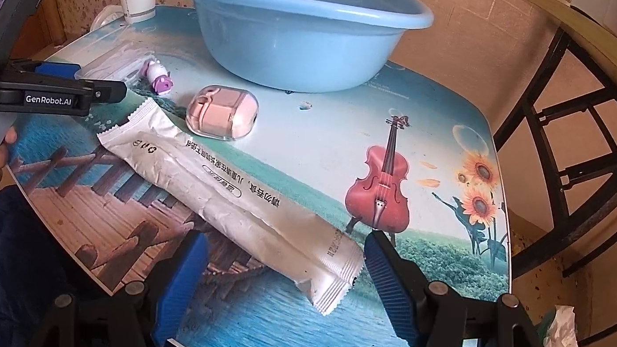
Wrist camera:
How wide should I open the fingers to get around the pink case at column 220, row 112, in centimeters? The pink case at column 220, row 112 is roughly 4.8 centimeters across.
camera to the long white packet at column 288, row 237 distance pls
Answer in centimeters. The long white packet at column 288, row 237 appears at a camera distance of 12.7 centimeters.
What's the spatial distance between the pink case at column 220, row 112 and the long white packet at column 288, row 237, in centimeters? The distance of the pink case at column 220, row 112 from the long white packet at column 288, row 237 is about 9.3 centimeters.
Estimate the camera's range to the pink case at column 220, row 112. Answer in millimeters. The camera is separated from the pink case at column 220, row 112 by 171 millimeters.
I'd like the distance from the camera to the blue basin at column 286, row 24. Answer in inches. The depth of the blue basin at column 286, row 24 is 6.4 inches.
